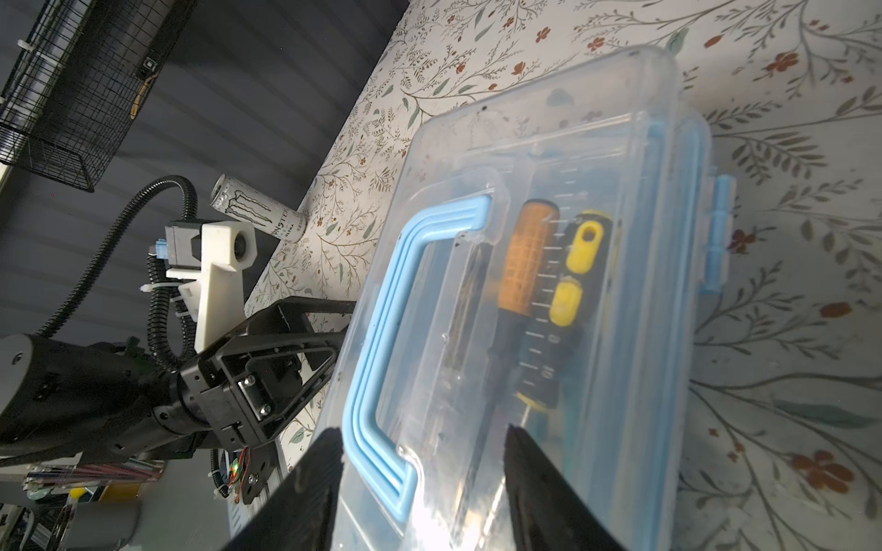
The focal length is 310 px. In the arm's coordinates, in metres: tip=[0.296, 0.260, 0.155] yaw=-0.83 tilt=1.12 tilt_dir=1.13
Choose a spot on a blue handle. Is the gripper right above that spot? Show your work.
Blue handle: pixel (387, 473)
Where the gripper would land: (485, 446)
Gap right in the image ≈ -0.050 m
Gap up in the image ≈ -0.010 m
Image right, in the arm's axes = (cos(yaw), sin(yaw)) = (cos(-0.83), sin(-0.83)) = (0.675, -0.738)
Image up, in the arm's axes = (-sin(yaw), cos(yaw)) = (0.738, 0.675)
Move = gap right × image right + gap up × image up = -0.050 × (0.675, -0.738) + (-0.010) × (0.738, 0.675) = (-0.041, 0.030) m
New position = tip + move = (0.296, 0.260) + (-0.041, 0.030) = (0.255, 0.290) m
Length of the move = √((-0.041)² + 0.030²) = 0.051 m
Lined up (within 0.02 m)? 0.051 ≥ 0.02, so no
